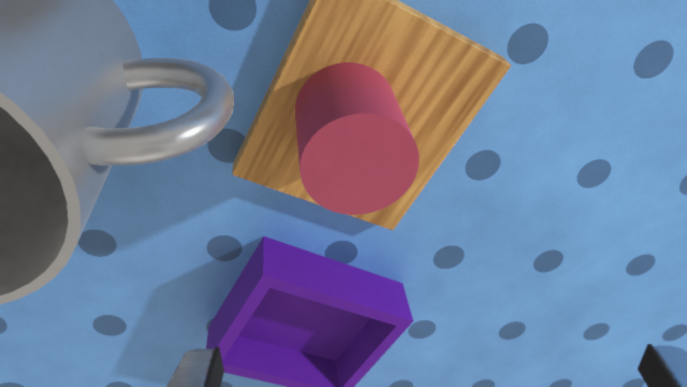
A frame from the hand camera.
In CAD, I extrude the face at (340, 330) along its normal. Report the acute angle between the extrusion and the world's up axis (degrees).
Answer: 0
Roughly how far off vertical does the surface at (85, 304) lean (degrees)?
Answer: 90
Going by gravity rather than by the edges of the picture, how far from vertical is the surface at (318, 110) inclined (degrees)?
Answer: 0
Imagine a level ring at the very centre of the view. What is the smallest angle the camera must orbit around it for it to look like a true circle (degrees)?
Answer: 37
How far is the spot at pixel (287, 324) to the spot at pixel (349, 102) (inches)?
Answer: 6
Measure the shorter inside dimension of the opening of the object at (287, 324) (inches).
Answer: 2
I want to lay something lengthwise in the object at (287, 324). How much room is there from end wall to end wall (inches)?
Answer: 3
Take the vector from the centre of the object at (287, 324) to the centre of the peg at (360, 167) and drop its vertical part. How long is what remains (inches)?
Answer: 5
